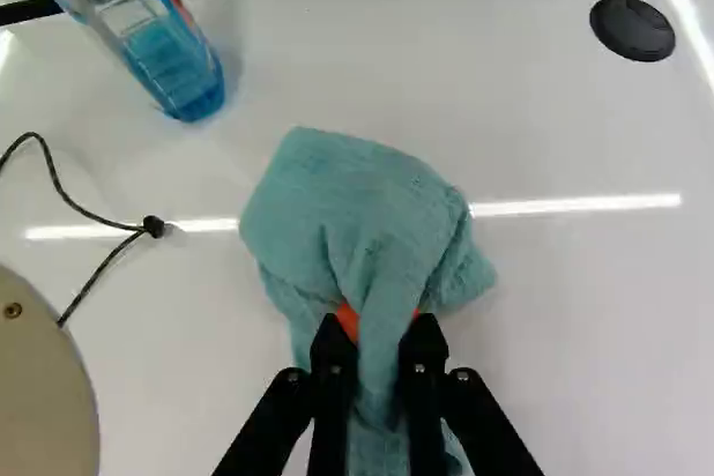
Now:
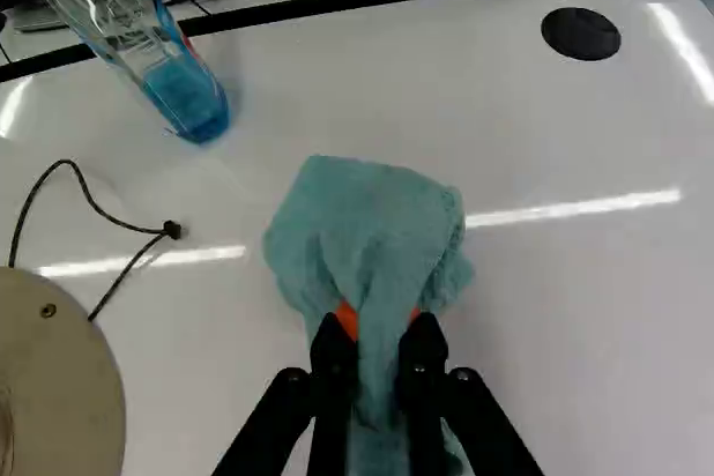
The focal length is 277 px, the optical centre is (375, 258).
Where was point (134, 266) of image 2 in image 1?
[110, 264]
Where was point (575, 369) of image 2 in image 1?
[599, 414]
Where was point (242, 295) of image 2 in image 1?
[233, 306]
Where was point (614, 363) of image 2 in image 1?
[639, 409]
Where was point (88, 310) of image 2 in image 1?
[57, 311]
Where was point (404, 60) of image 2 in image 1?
[432, 40]
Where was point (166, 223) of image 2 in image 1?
[147, 219]
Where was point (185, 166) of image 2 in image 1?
[172, 149]
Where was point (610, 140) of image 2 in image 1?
[656, 155]
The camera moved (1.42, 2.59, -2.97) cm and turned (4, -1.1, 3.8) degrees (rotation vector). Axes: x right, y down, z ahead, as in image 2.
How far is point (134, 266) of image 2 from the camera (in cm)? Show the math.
In image 1: (110, 264)
Lens distortion: small
With the camera's turn undone = (110, 264) rotated by (-4, 1.1, -3.8) degrees = (120, 300)
Parallax in y = 300 − 266 = 34 px
Pixels from centre = 300 − 258 = 42 px
Depth = (focal length × move down − pixels from centre × move ahead) / parallax = (277 × 2.59 − 42 × (-2.97)) / 34 = (717.43 − (-124.74)) / 34 = 842.17 / 34 = 24.8 cm
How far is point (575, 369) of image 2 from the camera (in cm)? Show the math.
In image 1: (599, 414)
Lens distortion: small
With the camera's turn undone = (599, 414) rotated by (-4, 1.1, -3.8) degrees = (629, 427)
Parallax in y = 427 − 369 = 58 px
Pixels from centre = 427 − 258 = 169 px
Depth = (focal length × move down − pixels from centre × move ahead) / parallax = (277 × 2.59 − 169 × (-2.97)) / 58 = (717.43 − (-501.93)) / 58 = 1219.36 / 58 = 21.0 cm
